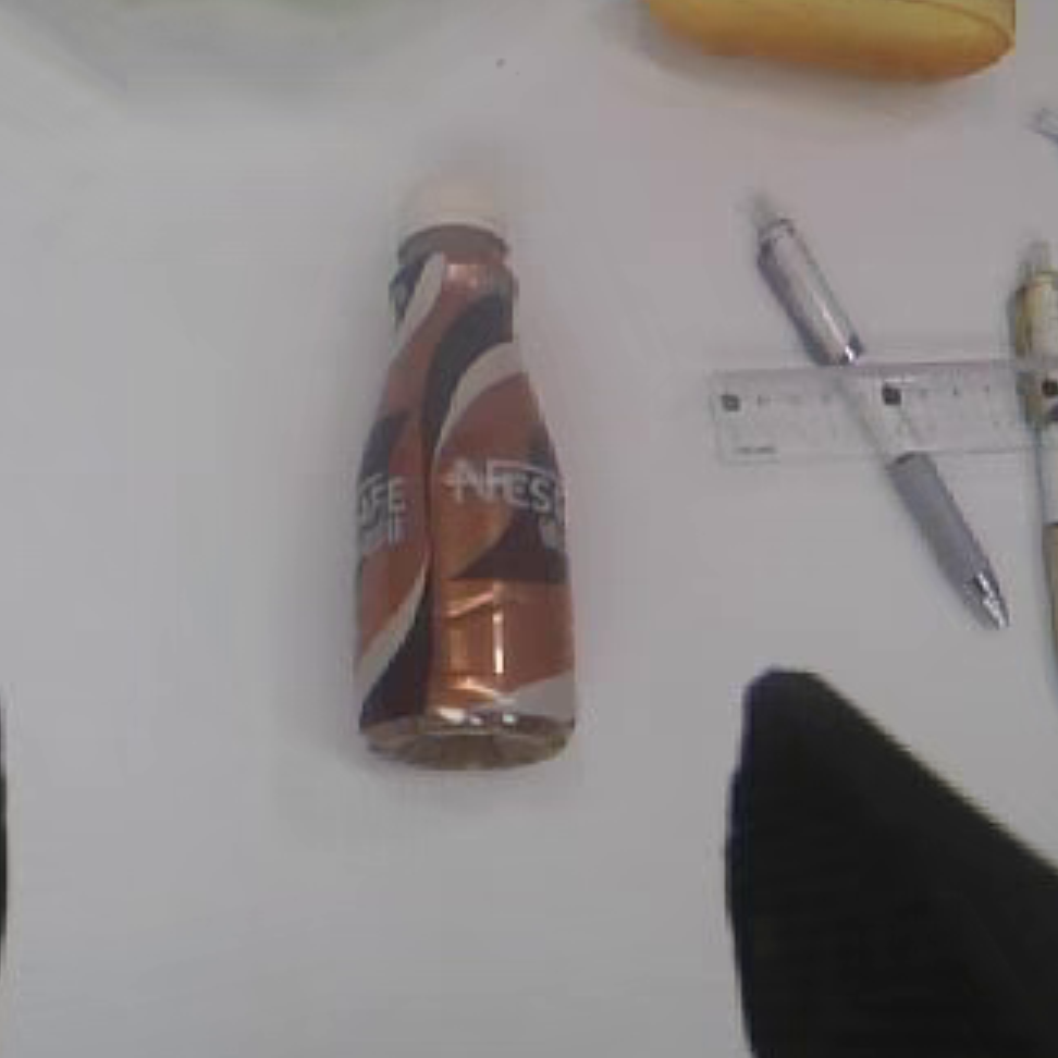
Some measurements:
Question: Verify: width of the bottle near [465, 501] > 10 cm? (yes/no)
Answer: no

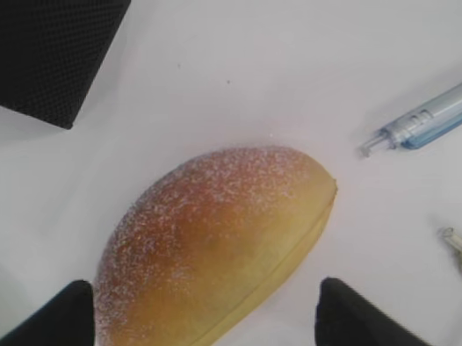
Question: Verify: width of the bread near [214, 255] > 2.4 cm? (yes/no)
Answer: yes

